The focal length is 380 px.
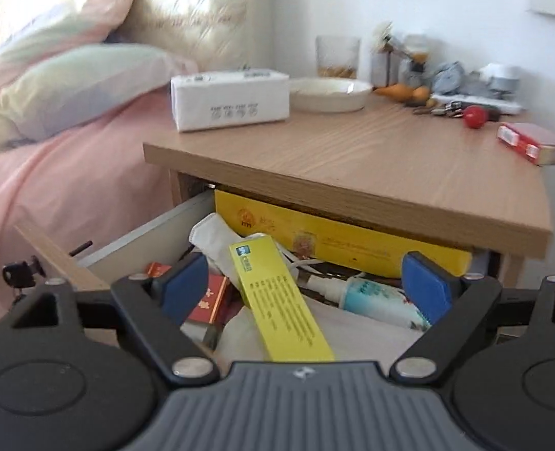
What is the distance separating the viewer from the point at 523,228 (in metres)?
0.22

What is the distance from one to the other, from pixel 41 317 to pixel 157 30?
794 millimetres

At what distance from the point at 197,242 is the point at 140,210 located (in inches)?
7.05

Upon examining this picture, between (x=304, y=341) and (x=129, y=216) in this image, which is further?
(x=129, y=216)

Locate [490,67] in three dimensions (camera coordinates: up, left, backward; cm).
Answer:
(24.8, -34.7, -51.3)

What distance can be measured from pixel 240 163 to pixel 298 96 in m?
0.20

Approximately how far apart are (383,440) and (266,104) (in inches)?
16.92

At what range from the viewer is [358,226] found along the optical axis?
0.36 m

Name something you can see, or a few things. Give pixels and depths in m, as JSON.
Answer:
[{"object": "red ball", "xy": [475, 115], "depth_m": 0.415}, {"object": "white dish", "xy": [330, 94], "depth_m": 0.479}, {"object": "red box", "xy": [535, 143], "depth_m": 0.310}, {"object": "long yellow box", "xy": [289, 300], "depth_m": 0.292}, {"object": "drawer", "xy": [134, 239], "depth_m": 0.376}, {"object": "big yellow carton", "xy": [350, 243], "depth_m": 0.370}]

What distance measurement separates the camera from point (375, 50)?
57.8 centimetres

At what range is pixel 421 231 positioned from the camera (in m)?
0.27

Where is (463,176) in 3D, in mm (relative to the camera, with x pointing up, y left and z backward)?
(38, -159, -296)

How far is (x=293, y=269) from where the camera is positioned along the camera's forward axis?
38.0 cm

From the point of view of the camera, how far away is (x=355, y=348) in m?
0.30

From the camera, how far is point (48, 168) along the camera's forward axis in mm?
422

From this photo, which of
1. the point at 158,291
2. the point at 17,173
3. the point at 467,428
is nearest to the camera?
the point at 467,428

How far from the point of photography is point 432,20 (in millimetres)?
570

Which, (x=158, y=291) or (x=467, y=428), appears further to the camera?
(x=158, y=291)
